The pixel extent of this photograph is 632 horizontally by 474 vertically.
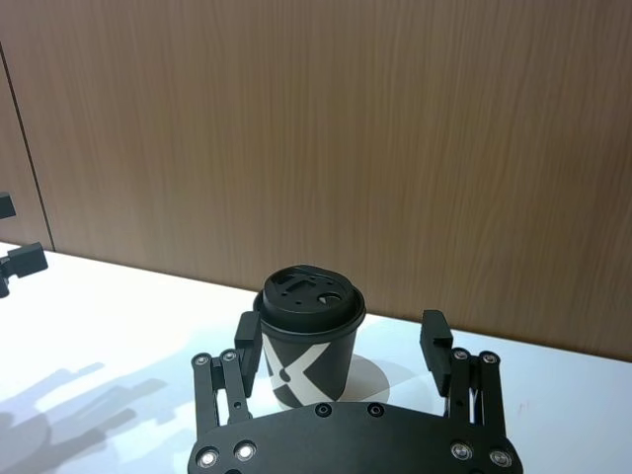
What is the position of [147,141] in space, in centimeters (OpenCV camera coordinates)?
(-21.5, -12.1, 48.9)

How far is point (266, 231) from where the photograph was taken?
0.480m

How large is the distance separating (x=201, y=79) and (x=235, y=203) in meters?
0.147

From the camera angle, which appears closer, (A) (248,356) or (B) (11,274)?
(A) (248,356)

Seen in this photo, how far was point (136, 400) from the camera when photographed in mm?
342

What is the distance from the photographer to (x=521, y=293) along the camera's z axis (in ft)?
1.325

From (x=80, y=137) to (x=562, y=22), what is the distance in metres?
0.564

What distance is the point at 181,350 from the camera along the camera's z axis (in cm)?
40.6

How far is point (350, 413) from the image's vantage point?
0.382 ft

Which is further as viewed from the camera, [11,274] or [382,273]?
[382,273]

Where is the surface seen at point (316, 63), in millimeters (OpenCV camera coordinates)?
(-1, -174, 387)

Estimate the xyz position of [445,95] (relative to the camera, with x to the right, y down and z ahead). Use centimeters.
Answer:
(11.9, -13.2, 35.9)

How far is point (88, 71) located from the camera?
0.480m

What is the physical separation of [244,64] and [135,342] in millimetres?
321

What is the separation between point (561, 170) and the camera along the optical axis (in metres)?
0.351

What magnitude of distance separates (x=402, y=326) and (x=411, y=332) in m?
0.015

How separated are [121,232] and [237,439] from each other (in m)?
0.526

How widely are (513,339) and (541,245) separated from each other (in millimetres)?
114

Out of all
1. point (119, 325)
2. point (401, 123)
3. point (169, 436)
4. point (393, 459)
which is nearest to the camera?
point (393, 459)

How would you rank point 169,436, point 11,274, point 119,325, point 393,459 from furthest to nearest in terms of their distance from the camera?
point 119,325, point 169,436, point 11,274, point 393,459

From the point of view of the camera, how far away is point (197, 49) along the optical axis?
0.423m

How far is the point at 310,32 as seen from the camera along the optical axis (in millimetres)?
378

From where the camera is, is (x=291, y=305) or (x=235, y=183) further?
(x=235, y=183)
